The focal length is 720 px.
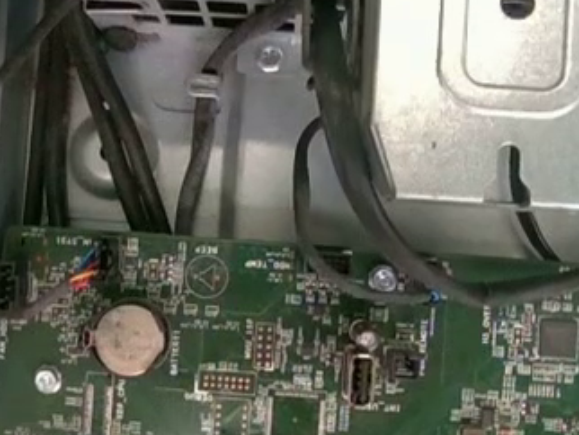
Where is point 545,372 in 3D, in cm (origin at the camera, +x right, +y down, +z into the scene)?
(7.4, 4.5, 20.7)

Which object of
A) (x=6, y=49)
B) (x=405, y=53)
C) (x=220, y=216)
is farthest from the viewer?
(x=220, y=216)

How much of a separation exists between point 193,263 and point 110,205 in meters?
0.037

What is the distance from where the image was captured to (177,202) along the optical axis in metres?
0.222

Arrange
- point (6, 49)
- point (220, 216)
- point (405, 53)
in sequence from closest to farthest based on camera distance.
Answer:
point (405, 53) < point (6, 49) < point (220, 216)

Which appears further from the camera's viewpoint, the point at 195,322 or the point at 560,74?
the point at 195,322

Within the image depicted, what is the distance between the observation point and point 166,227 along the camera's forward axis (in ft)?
0.714

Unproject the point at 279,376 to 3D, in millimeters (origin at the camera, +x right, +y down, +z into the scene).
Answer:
(-3, 46, 205)

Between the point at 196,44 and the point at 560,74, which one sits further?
the point at 196,44

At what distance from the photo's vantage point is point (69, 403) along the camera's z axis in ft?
0.666

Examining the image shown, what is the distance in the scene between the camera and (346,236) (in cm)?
21.8

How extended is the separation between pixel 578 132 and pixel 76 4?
0.142m

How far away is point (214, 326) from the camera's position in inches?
8.06

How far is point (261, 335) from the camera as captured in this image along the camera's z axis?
0.672 feet

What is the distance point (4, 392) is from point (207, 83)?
11.0cm

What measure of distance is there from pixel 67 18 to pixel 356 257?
109 mm

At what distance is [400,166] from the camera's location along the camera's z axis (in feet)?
0.412

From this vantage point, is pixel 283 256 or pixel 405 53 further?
pixel 283 256

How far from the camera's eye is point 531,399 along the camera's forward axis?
0.207m

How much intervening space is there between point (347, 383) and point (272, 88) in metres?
0.092

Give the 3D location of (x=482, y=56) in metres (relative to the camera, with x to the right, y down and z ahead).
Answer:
(0.034, -0.028, 0.126)

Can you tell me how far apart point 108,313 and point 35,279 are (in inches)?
1.01

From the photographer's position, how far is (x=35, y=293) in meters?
0.204
